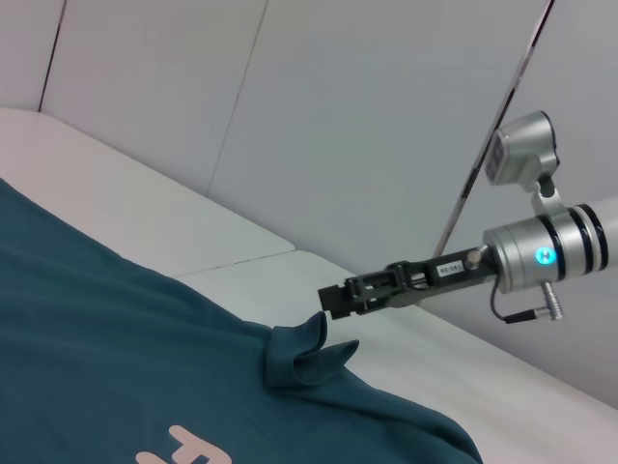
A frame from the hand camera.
Question: How far off is the point at <479, 217> from whoever took this picture, in cm?
Answer: The distance from the camera to the point at <479, 217> comes out to 81.1 cm.

Question: quick q: the point at <20, 121> under 62 cm from the cam? True or false?
Answer: False.

Question: Is distance camera to the point at <278, 297> smaller than 37 cm? True or false?
Answer: False.

Question: What's the distance from my viewpoint to the point at <491, 420>, in cm?
Answer: The estimated depth of the point at <491, 420> from the camera is 59.0 cm.

Question: How far does the point at <447, 156> lie from the point of view of this shot, in cm?
Answer: The distance from the camera to the point at <447, 156> is 81.7 cm.

Question: Depth of the point at <237, 85> from the viewer, in cm?
Answer: The point at <237, 85> has a depth from the camera of 94.1 cm.

